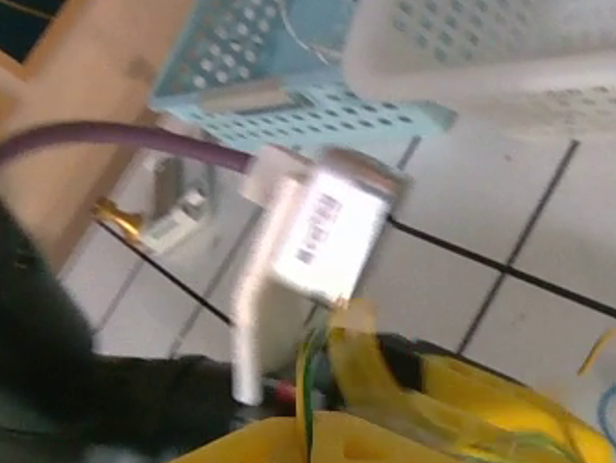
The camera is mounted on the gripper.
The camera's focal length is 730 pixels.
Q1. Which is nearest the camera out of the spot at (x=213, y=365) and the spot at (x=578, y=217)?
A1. the spot at (x=213, y=365)

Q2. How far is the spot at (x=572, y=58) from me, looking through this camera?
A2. 250 mm

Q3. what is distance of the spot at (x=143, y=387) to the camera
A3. 223 mm

